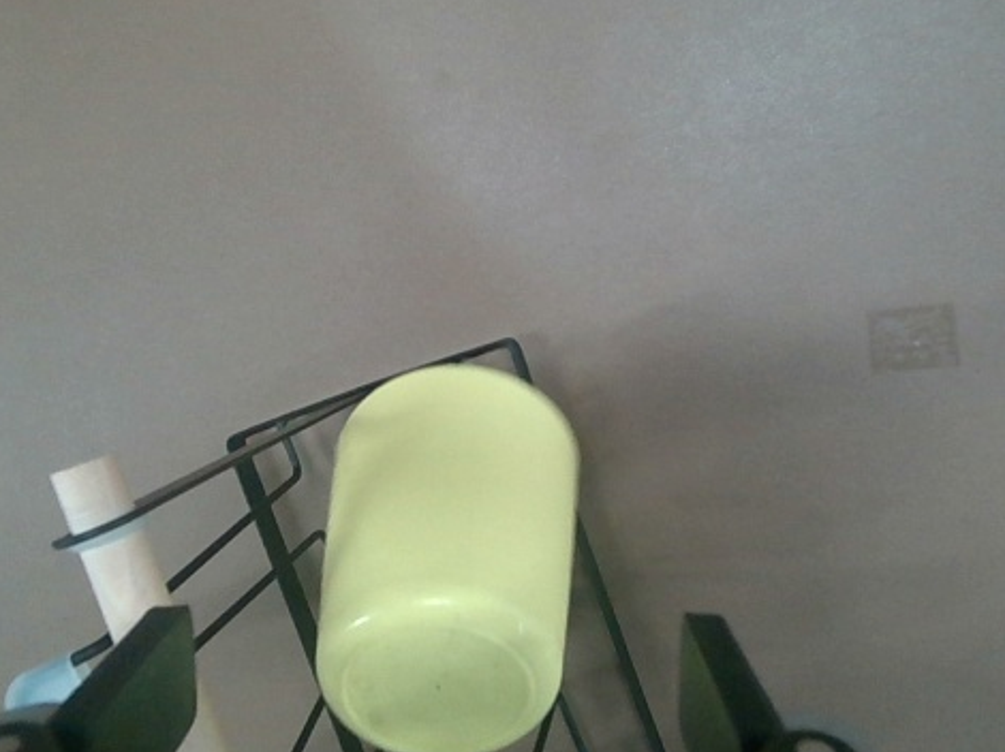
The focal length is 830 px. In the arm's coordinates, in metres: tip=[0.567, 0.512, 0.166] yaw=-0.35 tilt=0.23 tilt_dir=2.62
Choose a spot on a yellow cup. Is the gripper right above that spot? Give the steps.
Yellow cup: pixel (447, 556)
Spot straight below the gripper: (449, 623)
Gap right in the image ~ -0.003 m
Gap up in the image ~ 0.011 m
Image right, in the arm's axes = (cos(yaw), sin(yaw)) = (cos(-0.35), sin(-0.35)) = (0.939, -0.343)
Image up, in the arm's axes = (-sin(yaw), cos(yaw)) = (0.343, 0.939)
Move = gap right * image right + gap up * image up = -0.003 * (0.939, -0.343) + 0.011 * (0.343, 0.939) = (0.001, 0.011) m
Target = tip + move = (0.567, 0.512) + (0.001, 0.011) = (0.568, 0.523) m
Distance to move = sqrt(0.001**2 + 0.011**2) = 0.011 m
Lined up (within 0.02 m)? 0.011 < 0.02, so yes
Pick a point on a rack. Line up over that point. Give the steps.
Rack: pixel (272, 439)
Spot straight below the gripper: (449, 623)
Gap right in the image ~ -0.115 m
Gap up in the image ~ 0.004 m
Image right, in the arm's axes = (cos(yaw), sin(yaw)) = (cos(-0.35), sin(-0.35)) = (0.939, -0.343)
Image up, in the arm's axes = (-sin(yaw), cos(yaw)) = (0.343, 0.939)
Move = gap right * image right + gap up * image up = -0.115 * (0.939, -0.343) + 0.004 * (0.343, 0.939) = (-0.107, 0.043) m
Target = tip + move = (0.567, 0.512) + (-0.107, 0.043) = (0.460, 0.555) m
Distance to move = sqrt((-0.107)**2 + 0.043**2) = 0.115 m
Already lined up (within 0.02 m)? 0.115 >= 0.02, so no
